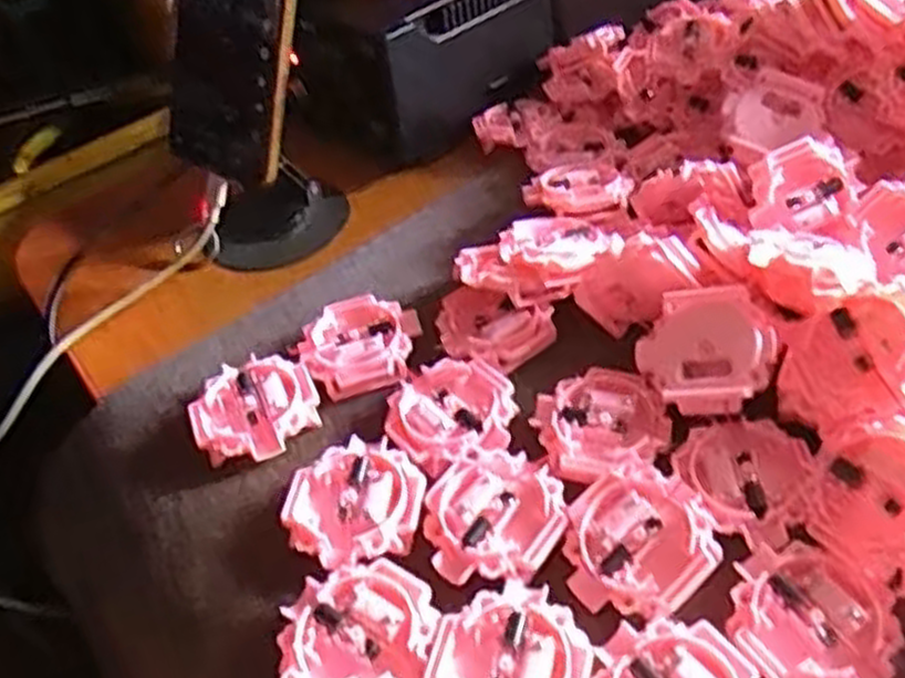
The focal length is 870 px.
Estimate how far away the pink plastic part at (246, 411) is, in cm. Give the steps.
Edges: (187, 411), (319, 411)
True span ≈ 5.8 cm
Apparent span = 319 − 187 = 132 px
Distance = focal length × true span ÷ apparent span = 870 × 5.8 ÷ 132 = 38.2 cm
